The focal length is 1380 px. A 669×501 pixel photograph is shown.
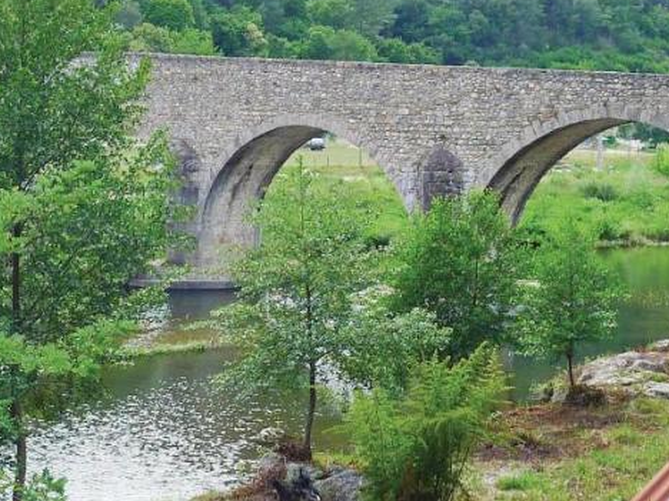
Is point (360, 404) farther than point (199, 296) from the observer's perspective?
No

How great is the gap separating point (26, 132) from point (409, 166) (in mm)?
14950

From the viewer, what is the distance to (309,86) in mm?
28053

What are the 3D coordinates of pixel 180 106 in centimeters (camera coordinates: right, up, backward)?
(-339, 320, -3032)

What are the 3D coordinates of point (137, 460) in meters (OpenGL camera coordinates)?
(-2.38, -2.55, -16.74)

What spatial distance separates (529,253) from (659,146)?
3545 centimetres

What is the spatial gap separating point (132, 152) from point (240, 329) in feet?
10.8

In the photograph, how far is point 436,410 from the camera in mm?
13327

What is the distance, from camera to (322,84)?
91.3ft

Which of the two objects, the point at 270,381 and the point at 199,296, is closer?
the point at 270,381

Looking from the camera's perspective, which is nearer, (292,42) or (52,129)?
(52,129)

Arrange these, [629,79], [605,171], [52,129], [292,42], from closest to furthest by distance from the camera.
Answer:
[52,129]
[629,79]
[605,171]
[292,42]

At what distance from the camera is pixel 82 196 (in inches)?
422

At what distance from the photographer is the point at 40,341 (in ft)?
39.5

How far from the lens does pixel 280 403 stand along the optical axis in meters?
20.0

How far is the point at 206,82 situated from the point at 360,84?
4275mm

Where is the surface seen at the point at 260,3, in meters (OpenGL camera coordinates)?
(-3.61, 12.31, -68.19)

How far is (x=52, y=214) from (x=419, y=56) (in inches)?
2082

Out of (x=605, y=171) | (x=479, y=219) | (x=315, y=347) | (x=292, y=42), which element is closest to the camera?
(x=315, y=347)

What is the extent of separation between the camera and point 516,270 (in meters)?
19.0

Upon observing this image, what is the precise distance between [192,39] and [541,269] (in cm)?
3914

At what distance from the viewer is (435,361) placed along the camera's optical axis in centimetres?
1408

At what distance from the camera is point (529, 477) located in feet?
51.2
